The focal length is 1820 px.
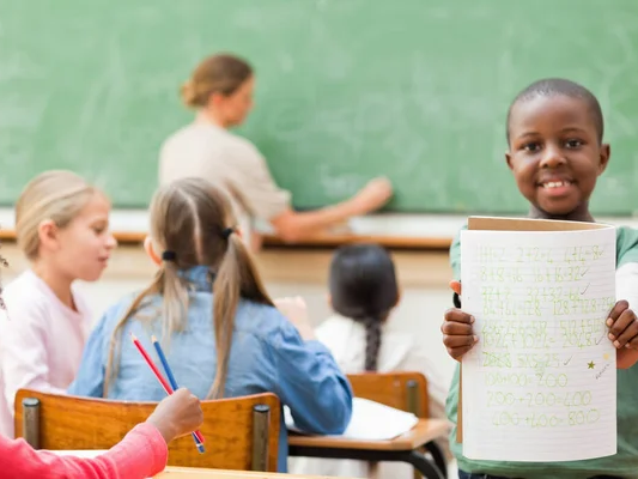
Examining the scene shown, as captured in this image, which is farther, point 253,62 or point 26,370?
point 253,62

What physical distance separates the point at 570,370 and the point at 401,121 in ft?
15.8

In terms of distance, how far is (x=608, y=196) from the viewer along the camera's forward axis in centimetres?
672

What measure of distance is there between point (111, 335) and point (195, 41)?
382cm

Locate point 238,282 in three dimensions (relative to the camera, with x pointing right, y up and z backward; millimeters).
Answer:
(-171, -91, -3886)

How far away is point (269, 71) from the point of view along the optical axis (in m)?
7.37

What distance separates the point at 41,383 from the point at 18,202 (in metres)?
0.79

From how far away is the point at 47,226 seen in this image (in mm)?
4721

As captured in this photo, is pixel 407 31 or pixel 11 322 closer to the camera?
pixel 11 322

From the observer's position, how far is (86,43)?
7760 mm

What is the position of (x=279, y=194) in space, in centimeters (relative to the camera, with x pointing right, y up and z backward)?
(-16, 18, -716)

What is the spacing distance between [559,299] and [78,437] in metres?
1.42

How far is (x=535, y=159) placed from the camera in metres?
2.76

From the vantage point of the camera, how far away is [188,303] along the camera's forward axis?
387 cm

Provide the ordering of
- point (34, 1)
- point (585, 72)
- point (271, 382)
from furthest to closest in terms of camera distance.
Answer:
point (34, 1), point (585, 72), point (271, 382)

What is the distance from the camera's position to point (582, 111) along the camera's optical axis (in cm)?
275

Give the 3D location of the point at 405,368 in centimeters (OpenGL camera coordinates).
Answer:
(24, -35, -500)

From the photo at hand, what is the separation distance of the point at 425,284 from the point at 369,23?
1042 mm

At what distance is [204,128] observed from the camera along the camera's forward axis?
714cm

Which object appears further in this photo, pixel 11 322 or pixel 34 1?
pixel 34 1

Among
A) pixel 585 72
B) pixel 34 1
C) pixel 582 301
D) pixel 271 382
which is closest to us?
pixel 582 301

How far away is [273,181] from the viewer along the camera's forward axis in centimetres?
742

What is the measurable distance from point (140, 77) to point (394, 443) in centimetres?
413
